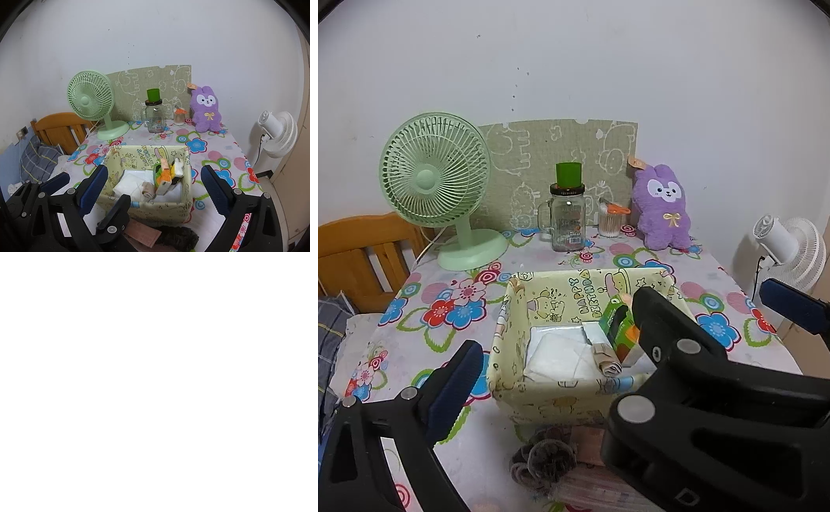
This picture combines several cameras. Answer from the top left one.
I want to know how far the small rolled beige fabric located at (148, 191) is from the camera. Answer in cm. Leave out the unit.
23.6
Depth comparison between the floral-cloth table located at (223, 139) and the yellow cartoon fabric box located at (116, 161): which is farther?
floral-cloth table
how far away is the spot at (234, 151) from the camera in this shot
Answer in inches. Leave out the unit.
14.3
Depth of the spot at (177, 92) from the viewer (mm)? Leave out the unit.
571
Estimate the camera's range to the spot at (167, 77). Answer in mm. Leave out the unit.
537
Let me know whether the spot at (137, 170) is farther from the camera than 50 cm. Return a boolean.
false
